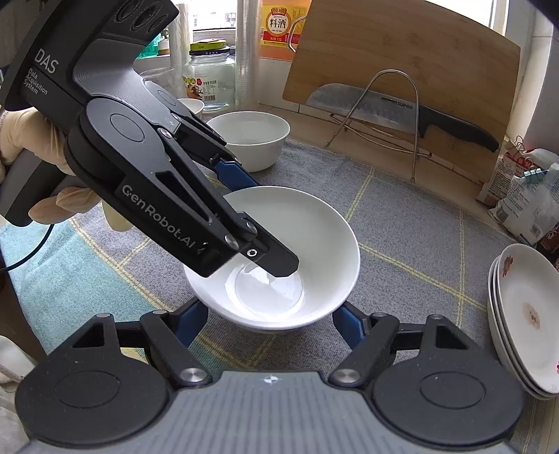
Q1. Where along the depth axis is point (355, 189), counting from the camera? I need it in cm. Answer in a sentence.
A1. In this image, the depth of point (355, 189) is roughly 31.5 centimeters.

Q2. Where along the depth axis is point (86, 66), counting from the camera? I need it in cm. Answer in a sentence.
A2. Point (86, 66) lies at roughly 6.8 centimeters from the camera.

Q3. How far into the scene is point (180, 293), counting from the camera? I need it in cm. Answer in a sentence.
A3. Point (180, 293) has a depth from the camera of 20.6 centimeters.

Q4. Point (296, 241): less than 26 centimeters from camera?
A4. yes

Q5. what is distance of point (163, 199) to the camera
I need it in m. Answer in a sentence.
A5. Point (163, 199) appears at a camera distance of 0.080 meters.

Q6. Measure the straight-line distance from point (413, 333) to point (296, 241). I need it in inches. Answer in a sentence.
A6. distance from point (413, 333) to point (296, 241) is roughly 4.3 inches

